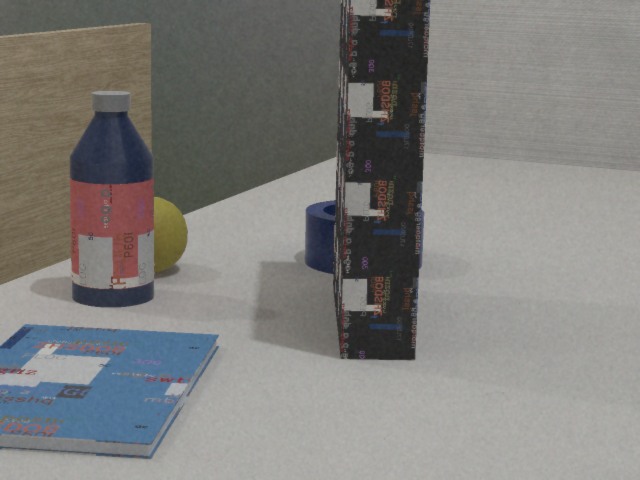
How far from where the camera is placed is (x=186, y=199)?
3.814 meters

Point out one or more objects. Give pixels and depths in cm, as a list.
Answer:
- bottle [112, 208]: 100.4 cm

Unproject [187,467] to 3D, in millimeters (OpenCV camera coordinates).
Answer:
(-73, 125, 717)

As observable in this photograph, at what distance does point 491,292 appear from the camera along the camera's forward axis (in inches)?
43.06

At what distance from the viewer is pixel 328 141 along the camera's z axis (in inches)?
145.67

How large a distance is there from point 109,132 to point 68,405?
289 mm

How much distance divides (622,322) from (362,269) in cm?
24.3

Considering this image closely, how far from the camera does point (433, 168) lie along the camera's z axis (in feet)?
5.546

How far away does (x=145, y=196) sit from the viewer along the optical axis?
101.9 cm

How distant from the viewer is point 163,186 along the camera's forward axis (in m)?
3.818

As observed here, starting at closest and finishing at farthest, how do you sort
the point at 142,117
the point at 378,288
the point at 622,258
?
the point at 378,288 → the point at 622,258 → the point at 142,117

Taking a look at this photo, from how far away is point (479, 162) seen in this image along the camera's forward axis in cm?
174.6

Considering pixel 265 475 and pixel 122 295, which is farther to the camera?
pixel 122 295

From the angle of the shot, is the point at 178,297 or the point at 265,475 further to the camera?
the point at 178,297

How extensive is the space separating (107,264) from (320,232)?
211 millimetres

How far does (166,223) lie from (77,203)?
106 mm

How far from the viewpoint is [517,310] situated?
3.417 ft

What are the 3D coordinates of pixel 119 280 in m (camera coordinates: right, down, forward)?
(-0.157, 0.032, 1.018)
